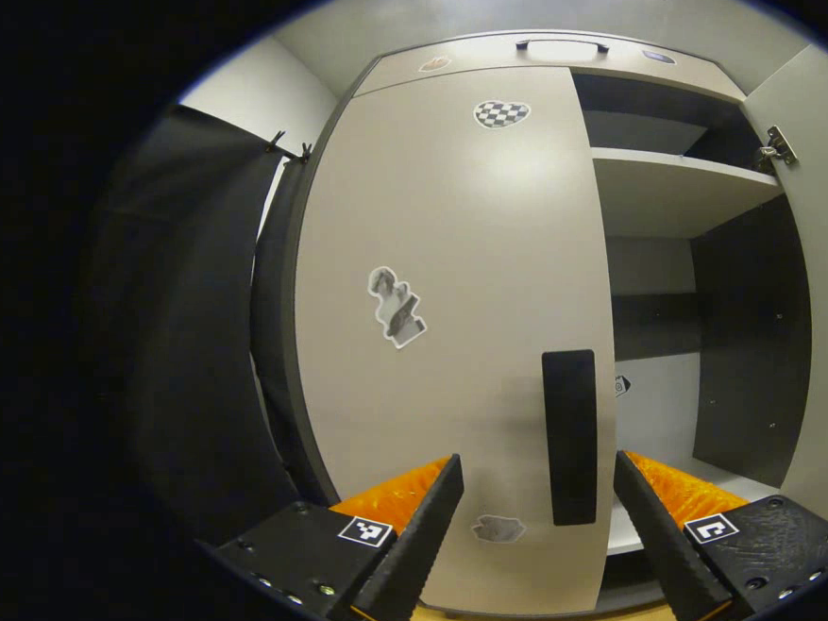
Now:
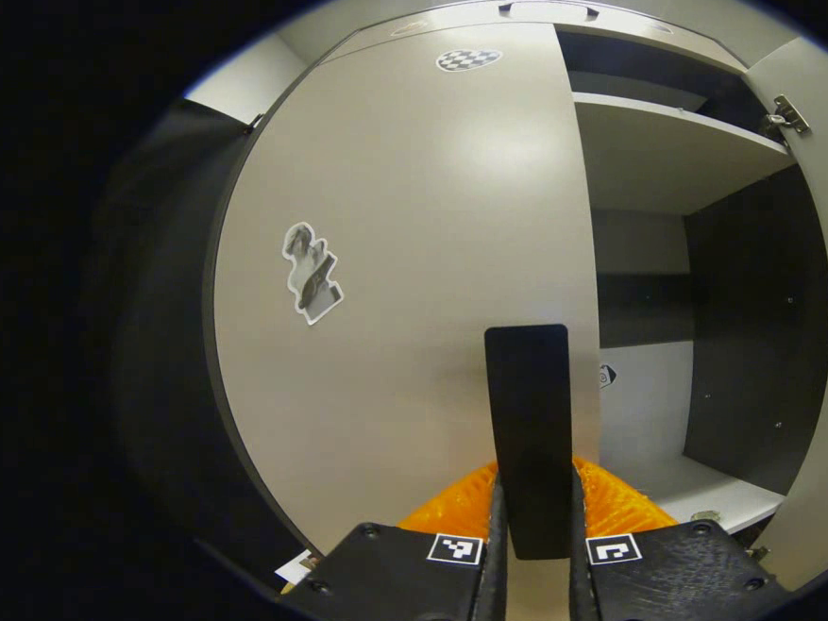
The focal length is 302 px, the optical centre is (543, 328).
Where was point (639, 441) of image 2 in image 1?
[652, 443]
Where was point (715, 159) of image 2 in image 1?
[712, 194]
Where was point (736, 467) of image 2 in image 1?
[738, 465]
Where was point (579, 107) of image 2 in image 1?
[596, 161]
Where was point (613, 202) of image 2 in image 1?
[625, 231]
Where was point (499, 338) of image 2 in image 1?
[551, 361]
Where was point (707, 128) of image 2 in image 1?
[704, 171]
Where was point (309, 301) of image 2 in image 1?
[396, 330]
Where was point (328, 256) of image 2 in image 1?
[411, 296]
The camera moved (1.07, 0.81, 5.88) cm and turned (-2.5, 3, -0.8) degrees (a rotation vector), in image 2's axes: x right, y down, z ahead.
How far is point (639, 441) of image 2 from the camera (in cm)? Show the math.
Same point in image 1: (652, 443)
Lens distortion: too large to triangulate
Estimated depth ≈ 46.5 cm
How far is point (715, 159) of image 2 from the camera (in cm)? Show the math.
Same point in image 1: (712, 194)
Lens distortion: too large to triangulate
Estimated depth ≈ 22.9 cm
